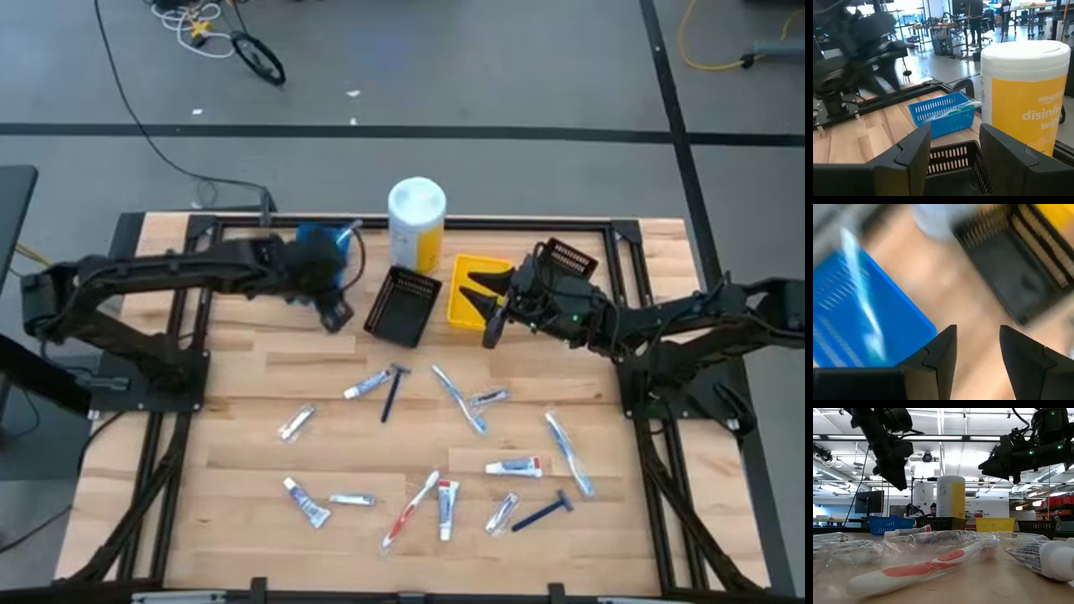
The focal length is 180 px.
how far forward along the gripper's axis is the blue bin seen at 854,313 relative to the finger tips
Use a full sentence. Counting only the direction the gripper points, the blue bin seen at 854,313 is ahead of the jaw tips by 12.1 cm.
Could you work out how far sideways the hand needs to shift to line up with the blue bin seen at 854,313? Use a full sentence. Measured left/right from the fingertips, the blue bin seen at 854,313 sits 15.9 cm to the left.
